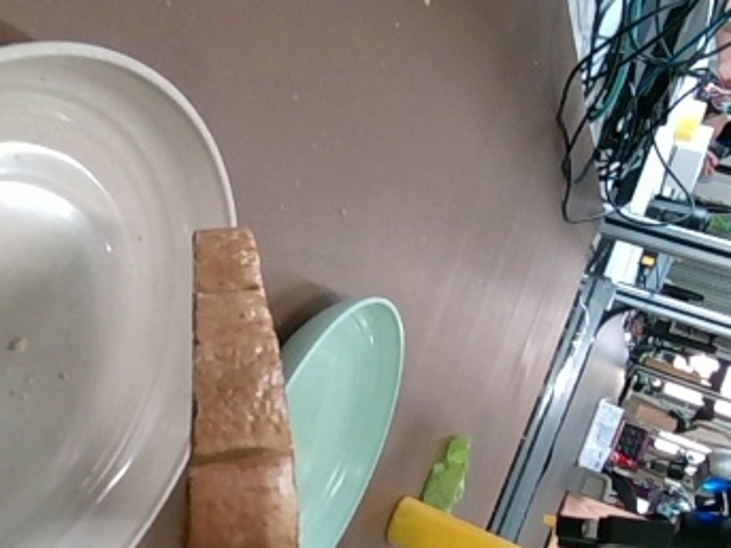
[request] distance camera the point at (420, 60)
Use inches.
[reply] Approximately 18.9 inches
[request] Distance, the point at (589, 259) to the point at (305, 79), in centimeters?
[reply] Approximately 109.5 centimeters
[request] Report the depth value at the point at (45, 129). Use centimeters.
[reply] Approximately 22.2 centimeters
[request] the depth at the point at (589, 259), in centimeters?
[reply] Approximately 139.1 centimeters
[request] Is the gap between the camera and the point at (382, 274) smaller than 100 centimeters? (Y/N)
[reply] Y
